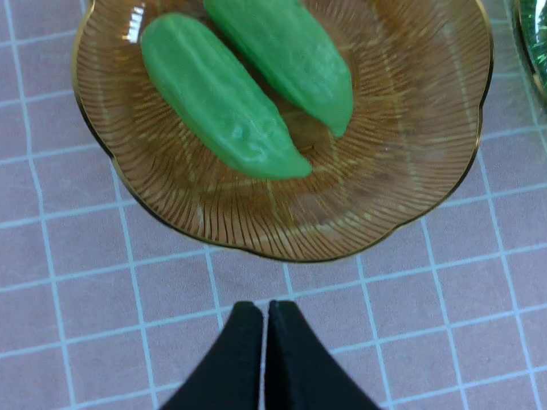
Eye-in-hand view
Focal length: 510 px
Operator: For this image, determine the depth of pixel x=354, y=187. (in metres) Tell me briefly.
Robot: 0.337 m.
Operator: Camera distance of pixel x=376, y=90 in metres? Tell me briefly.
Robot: Depth: 0.350 m.
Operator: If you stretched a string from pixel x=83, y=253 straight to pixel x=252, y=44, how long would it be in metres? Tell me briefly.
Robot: Close to 0.164 m.
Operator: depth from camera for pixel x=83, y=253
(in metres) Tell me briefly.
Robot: 0.316 m, roughly.
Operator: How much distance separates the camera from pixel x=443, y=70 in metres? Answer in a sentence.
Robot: It's 0.342 m away.
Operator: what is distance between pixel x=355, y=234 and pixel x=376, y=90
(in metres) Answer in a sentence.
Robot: My estimate is 0.104 m.
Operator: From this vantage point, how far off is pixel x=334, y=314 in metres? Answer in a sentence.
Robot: I'd estimate 0.330 m.
